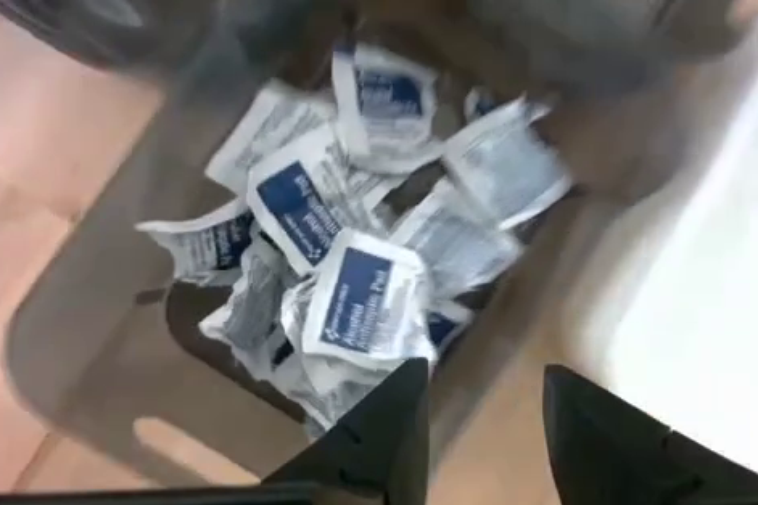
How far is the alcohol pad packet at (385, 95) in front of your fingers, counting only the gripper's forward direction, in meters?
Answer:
0.130
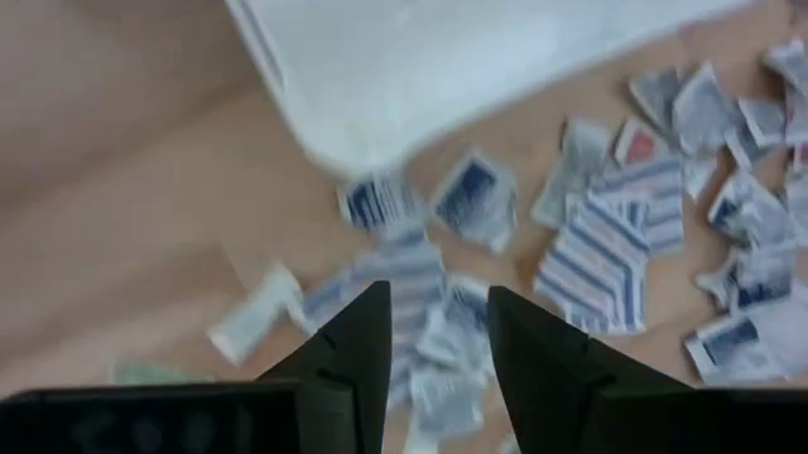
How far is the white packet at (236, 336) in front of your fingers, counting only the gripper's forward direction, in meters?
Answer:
0.091
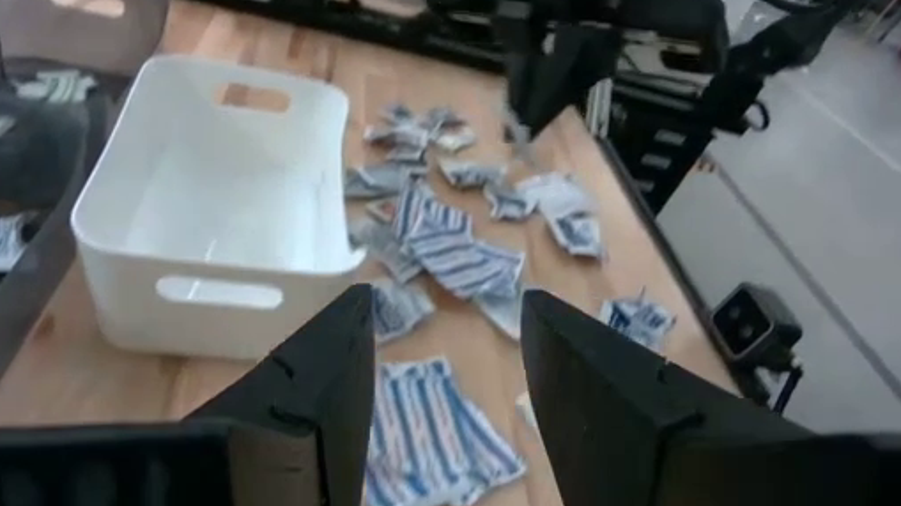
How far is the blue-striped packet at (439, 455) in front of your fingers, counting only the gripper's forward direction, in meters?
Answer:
0.142
